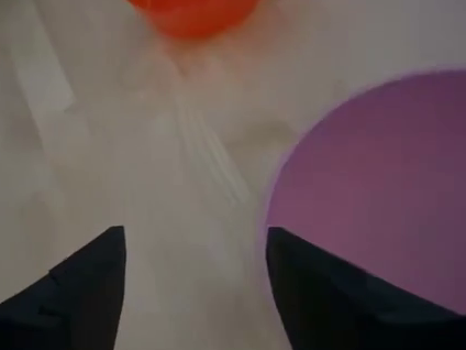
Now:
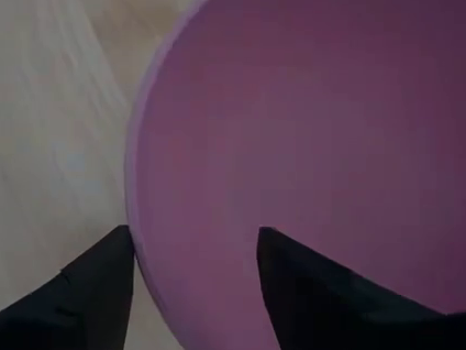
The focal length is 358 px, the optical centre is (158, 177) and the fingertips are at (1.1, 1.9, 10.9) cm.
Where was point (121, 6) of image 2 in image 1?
[243, 129]
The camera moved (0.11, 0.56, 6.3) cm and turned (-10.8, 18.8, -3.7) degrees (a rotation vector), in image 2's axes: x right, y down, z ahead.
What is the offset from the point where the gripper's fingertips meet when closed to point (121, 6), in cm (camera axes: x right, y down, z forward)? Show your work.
In image 1: (243, 129)
Lens distortion: small
Without the rotation = (243, 129) rotated by (10.8, -18.8, 3.7) degrees = (130, 61)
Parallax in y = 61 - 6 = 55 px
Pixels from centre = 61 - 177 = -116 px
Depth = (focal length * move down - pixels from centre * move ahead) / parallax = (358 * 0.56 - (-116) * 6.3) / 55 = (200.48 - (-730.8)) / 55 = 931.28 / 55 = 16.9 cm
Right of the camera = (x - centre x) * depth / focal length = (121 - 158) * 16.9 / 358 = -1.7 cm
Down from the camera = (y - centre y) * depth / focal length = (6 - 177) * 16.9 / 358 = -8.1 cm
From the fingertips = (right, down, depth) - fingertips = (-1.7, -8.1, 16.9) - (1.1, 1.9, 10.9) = (-2.8, -10.0, 6.0) cm
Between the fingers? no
